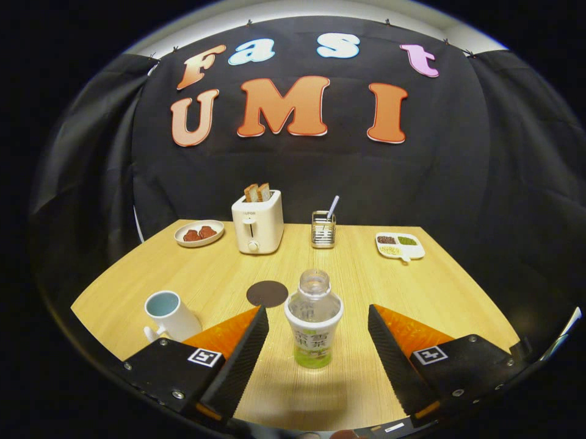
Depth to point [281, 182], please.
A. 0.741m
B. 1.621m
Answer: A. 0.741m
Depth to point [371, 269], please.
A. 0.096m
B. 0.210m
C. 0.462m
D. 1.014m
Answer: C. 0.462m
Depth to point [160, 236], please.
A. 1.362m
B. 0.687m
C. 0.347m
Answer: B. 0.687m
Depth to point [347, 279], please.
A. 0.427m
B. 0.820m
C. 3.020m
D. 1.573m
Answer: A. 0.427m
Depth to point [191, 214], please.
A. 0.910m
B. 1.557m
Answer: A. 0.910m
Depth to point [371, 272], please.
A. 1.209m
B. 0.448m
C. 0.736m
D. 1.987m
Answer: B. 0.448m
